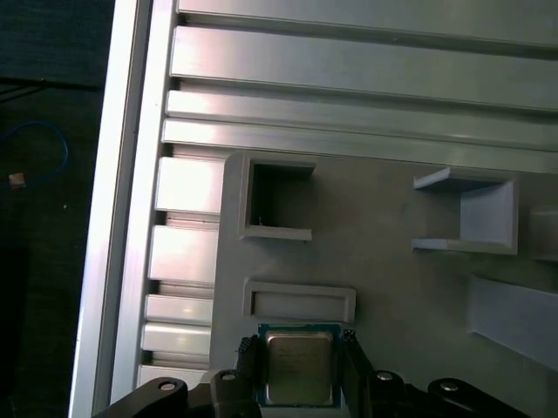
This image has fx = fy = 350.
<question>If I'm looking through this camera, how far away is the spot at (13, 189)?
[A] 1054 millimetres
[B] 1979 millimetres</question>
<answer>[A]</answer>
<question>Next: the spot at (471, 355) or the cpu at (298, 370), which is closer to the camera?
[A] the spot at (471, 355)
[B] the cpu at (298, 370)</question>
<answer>[B]</answer>
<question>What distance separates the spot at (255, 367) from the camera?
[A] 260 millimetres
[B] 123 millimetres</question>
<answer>[B]</answer>
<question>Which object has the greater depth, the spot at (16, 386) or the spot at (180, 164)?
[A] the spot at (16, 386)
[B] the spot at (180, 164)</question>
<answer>[A]</answer>
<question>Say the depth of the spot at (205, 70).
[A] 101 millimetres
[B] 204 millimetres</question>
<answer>[B]</answer>
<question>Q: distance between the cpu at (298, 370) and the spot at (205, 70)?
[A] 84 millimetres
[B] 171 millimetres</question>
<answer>[B]</answer>
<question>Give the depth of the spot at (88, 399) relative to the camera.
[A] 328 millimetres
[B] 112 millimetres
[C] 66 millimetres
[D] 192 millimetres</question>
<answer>[D]</answer>
